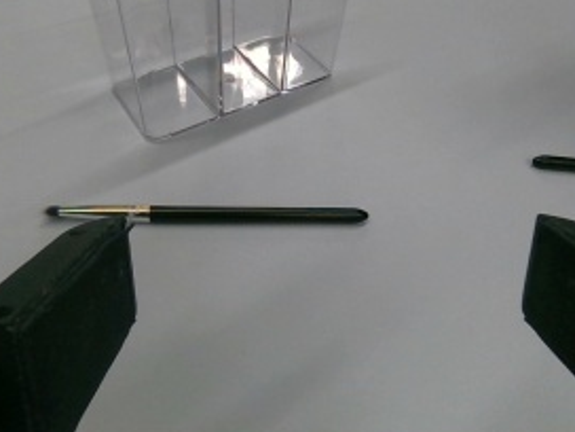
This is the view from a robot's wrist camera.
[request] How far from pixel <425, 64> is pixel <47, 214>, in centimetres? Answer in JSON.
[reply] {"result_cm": 25.1}
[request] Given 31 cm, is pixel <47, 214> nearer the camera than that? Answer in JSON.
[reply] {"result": true}
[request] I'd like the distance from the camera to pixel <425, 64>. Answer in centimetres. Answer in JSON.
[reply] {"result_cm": 31.2}
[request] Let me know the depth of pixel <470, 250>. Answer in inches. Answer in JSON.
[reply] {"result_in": 8.6}
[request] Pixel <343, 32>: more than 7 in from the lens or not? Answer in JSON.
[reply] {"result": true}
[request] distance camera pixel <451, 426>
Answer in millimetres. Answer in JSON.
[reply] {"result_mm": 169}
